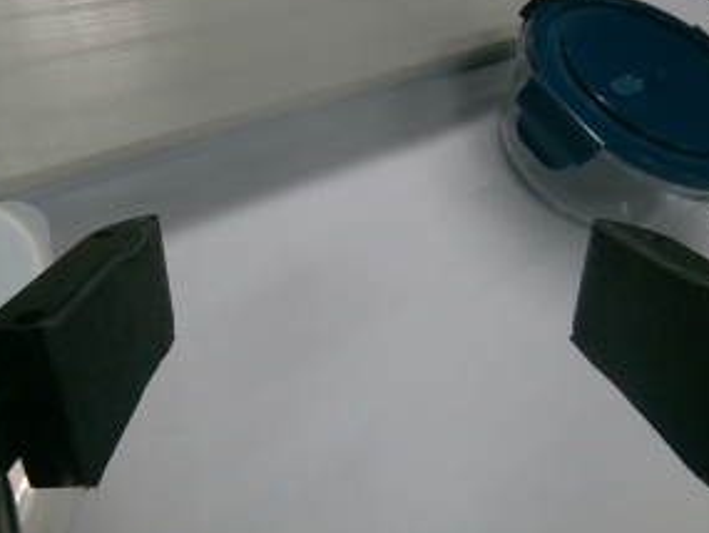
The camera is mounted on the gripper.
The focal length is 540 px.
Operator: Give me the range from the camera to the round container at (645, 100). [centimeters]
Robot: About 27.1 cm.
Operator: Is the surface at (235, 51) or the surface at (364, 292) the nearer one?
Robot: The surface at (364, 292).
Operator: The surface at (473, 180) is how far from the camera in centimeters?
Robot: About 31.7 cm.
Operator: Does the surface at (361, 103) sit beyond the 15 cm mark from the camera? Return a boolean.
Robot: True
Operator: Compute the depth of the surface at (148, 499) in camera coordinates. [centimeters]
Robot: About 18.7 cm.
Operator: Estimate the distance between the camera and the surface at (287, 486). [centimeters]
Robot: About 20.2 cm.
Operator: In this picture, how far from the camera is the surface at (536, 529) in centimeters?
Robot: About 21.9 cm.
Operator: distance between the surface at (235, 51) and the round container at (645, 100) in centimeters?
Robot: About 21.6 cm.
